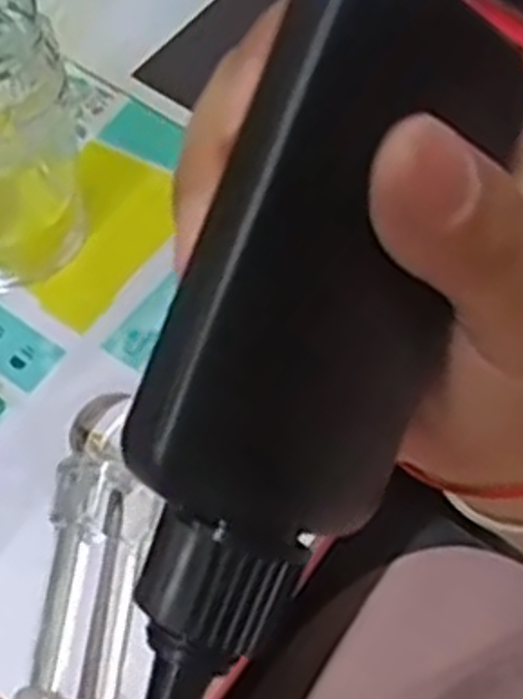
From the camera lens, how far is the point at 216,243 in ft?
0.53

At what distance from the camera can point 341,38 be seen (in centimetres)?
15.8

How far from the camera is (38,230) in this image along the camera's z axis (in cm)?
54.2

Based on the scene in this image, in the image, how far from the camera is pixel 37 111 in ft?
1.40

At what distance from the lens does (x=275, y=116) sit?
16.1 cm

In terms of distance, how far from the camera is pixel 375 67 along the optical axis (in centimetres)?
16.3

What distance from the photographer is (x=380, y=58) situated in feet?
0.53

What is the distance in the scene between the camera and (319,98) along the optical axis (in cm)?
16.0
